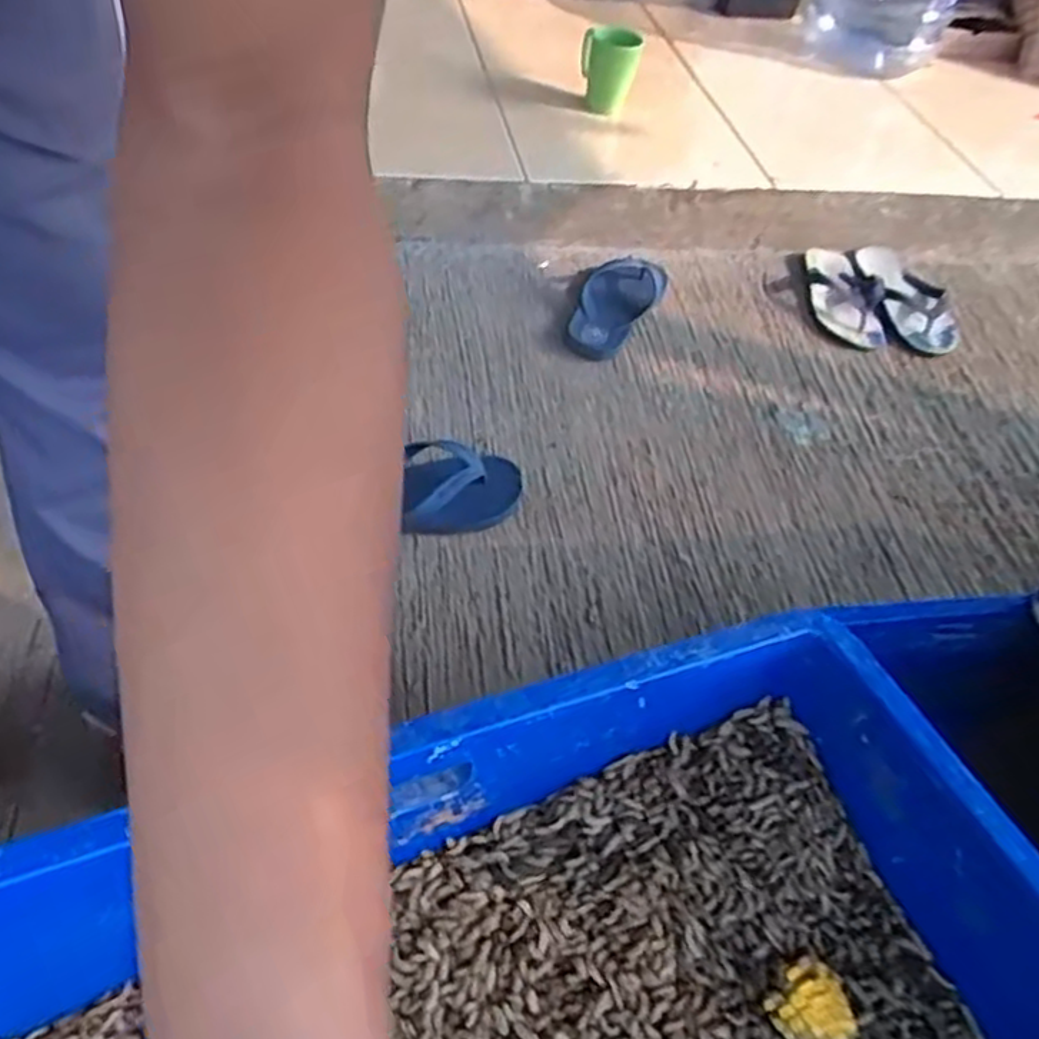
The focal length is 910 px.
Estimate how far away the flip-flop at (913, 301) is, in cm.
136.7
